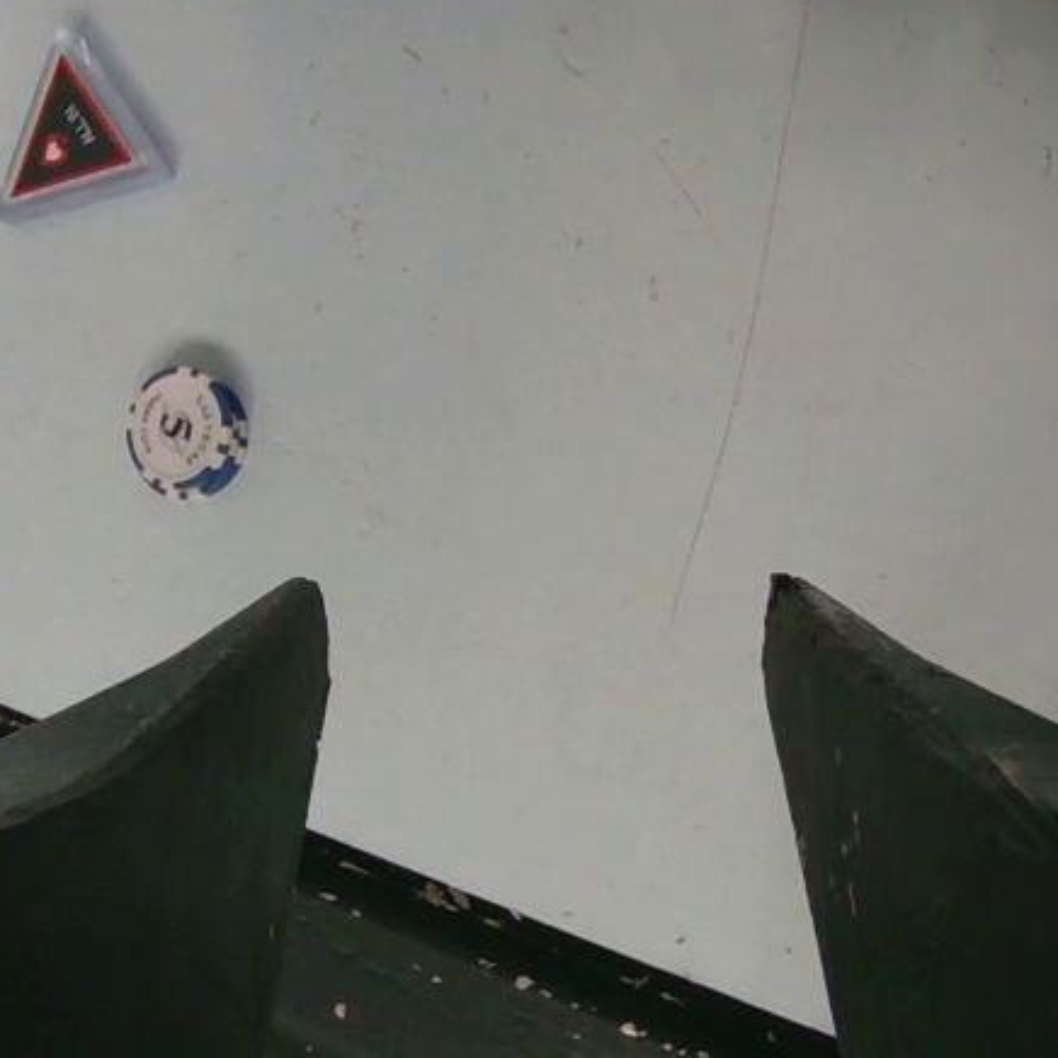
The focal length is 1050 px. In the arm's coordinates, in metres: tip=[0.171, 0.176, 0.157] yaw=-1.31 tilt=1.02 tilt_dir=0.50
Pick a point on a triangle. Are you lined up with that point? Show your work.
Triangle: pixel (86, 158)
Where the gripper would land if it went straight down: (740, 586)
Gap right in the image ≈ -0.217 m
Gap up in the image ≈ 0.144 m
Image right, in the arm's axes = (cos(yaw), sin(yaw)) = (cos(-1.31), sin(-1.31)) = (0.258, -0.966)
Image up, in the arm's axes = (-sin(yaw), cos(yaw)) = (0.966, 0.258)
Move = gap right * image right + gap up * image up = -0.217 * (0.258, -0.966) + 0.144 * (0.966, 0.258) = (0.083, 0.247) m
Goal = tip + move = (0.171, 0.176) + (0.083, 0.247) = (0.254, 0.423) m
Distance to move = sqrt(0.083^2 + 0.247^2) = 0.261 m
Lined up (within 0.02 m)? 0.261 >= 0.02, so no
